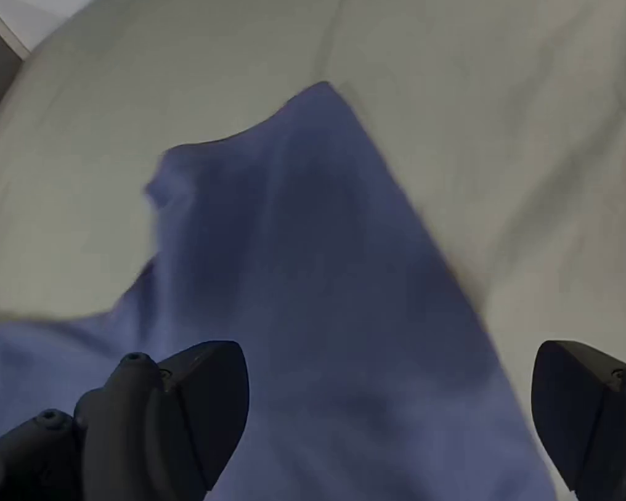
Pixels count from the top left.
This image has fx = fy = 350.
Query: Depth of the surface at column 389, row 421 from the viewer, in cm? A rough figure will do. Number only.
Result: 15
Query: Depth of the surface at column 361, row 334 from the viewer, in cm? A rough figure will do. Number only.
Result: 17
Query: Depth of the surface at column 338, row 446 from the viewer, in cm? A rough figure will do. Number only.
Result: 15
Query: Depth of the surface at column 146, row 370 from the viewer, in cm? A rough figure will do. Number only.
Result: 8
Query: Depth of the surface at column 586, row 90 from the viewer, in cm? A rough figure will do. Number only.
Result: 16
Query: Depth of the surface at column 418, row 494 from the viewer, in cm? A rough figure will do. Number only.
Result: 13
